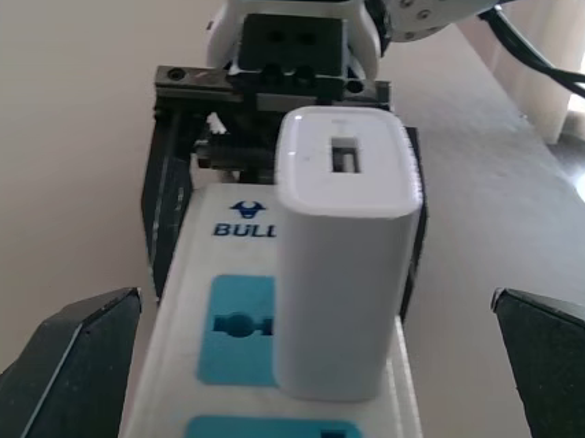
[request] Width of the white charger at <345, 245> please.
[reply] The white charger at <345, 245> measures 21mm across.
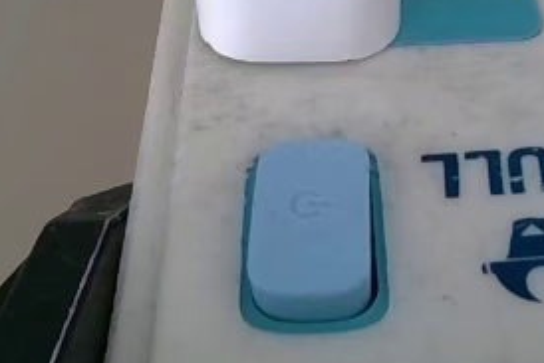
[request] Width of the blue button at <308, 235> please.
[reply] The blue button at <308, 235> measures 12mm across.
